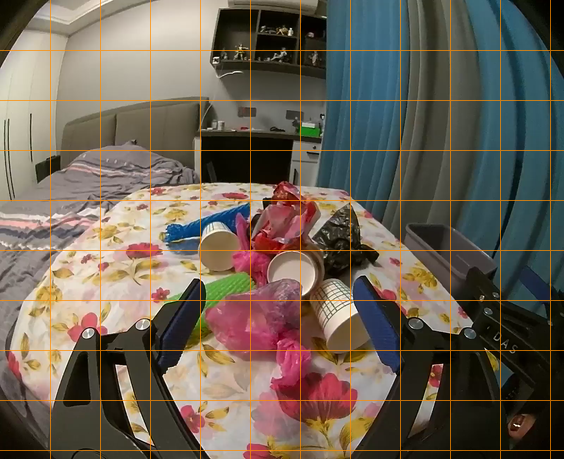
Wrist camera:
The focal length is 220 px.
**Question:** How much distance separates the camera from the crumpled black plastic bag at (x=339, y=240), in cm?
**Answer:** 39.7

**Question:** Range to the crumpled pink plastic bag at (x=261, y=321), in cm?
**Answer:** 19.3

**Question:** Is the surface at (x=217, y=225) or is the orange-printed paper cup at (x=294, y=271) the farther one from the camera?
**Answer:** surface at (x=217, y=225)

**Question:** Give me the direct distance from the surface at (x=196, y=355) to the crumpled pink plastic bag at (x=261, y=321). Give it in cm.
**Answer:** 9.1

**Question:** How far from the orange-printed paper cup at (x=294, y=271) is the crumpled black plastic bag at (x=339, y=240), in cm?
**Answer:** 18.9

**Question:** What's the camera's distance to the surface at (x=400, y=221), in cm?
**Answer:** 66.8

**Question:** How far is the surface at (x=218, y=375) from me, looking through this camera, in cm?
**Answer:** 17.7

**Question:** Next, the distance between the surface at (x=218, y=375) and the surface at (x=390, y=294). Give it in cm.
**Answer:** 28.6

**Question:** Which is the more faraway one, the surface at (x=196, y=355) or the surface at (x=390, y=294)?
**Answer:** surface at (x=390, y=294)

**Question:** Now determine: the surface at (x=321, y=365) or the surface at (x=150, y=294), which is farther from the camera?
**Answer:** surface at (x=150, y=294)

